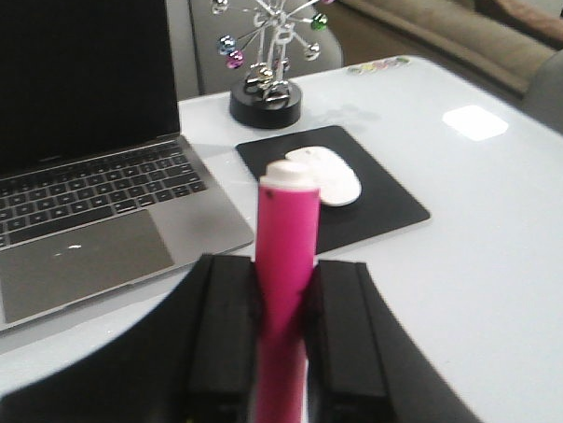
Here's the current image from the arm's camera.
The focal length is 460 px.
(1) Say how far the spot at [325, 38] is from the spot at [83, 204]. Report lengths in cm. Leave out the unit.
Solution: 53.9
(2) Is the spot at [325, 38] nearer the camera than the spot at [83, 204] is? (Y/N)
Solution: N
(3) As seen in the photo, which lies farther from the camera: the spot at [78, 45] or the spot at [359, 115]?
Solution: spot at [359, 115]
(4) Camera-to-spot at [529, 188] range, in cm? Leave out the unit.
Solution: 57.6
